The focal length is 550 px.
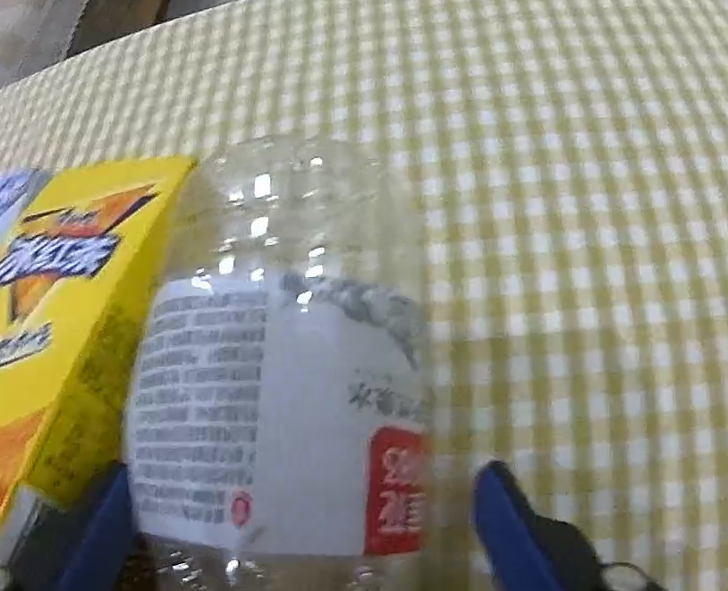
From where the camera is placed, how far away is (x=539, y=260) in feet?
0.491

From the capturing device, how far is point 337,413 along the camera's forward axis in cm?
8.4

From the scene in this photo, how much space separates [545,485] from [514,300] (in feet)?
0.163

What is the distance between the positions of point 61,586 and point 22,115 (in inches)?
11.02

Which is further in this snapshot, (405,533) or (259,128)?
(259,128)

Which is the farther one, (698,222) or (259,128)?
(259,128)

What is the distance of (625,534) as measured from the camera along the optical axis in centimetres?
11.4

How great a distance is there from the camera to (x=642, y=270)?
0.462ft

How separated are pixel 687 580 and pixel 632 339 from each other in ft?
0.212

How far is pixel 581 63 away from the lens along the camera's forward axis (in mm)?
176

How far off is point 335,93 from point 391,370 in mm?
138

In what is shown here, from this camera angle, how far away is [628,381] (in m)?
0.130

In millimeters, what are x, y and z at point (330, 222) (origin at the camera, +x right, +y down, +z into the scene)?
(-6, -13, 94)

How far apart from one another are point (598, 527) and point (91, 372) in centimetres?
12.0

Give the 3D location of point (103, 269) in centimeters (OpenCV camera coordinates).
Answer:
(-5.9, -0.7, 11.6)

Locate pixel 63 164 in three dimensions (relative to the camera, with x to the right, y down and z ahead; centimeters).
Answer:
(-13.5, -6.2, 22.0)

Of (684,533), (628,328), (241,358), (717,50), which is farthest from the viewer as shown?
(717,50)

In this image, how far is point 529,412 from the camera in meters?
0.133

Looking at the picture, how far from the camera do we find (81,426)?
0.310ft

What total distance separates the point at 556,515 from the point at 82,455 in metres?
0.108

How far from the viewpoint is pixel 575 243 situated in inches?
5.87

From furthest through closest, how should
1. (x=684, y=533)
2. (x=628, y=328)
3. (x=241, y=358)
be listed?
(x=628, y=328) → (x=684, y=533) → (x=241, y=358)
